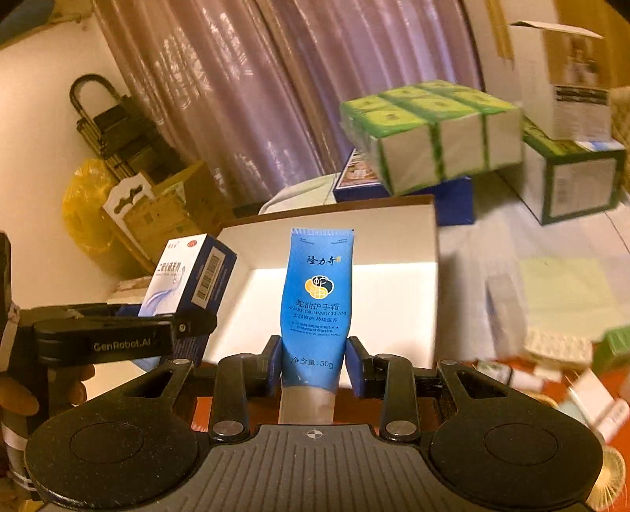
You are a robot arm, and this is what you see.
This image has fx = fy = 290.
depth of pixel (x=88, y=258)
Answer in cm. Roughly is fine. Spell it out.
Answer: one hundred twenty-seven centimetres
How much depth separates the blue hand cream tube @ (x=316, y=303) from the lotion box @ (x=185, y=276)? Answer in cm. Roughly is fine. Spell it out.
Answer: seven centimetres
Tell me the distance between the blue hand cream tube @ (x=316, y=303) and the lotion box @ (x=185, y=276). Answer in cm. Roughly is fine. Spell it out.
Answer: thirteen centimetres
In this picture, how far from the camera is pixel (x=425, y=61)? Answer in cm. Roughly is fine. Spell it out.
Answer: ninety-eight centimetres
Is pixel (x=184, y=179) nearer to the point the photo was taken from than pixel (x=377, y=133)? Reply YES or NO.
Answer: NO
